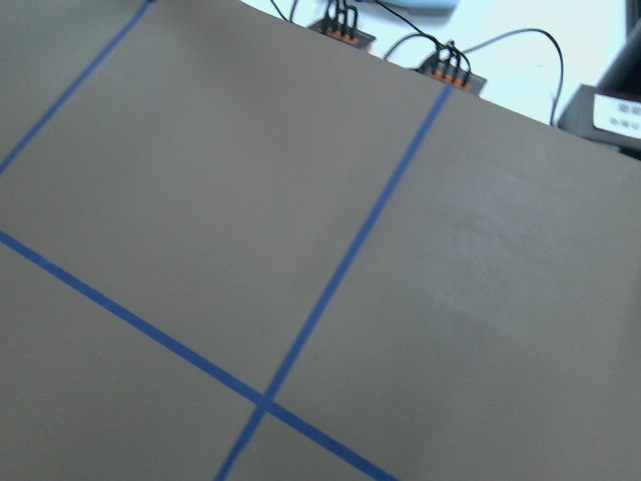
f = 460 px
Operator: Which one is more in the foreground, point [280, 154] or point [84, 357]?
Robot: point [84, 357]
Operator: Where along the depth axis is point [379, 401], counting from the camera? Use inches. Digits only.
Robot: 16.1
Operator: Which is farther out, point [203, 408] or point [506, 17]?
Robot: point [506, 17]
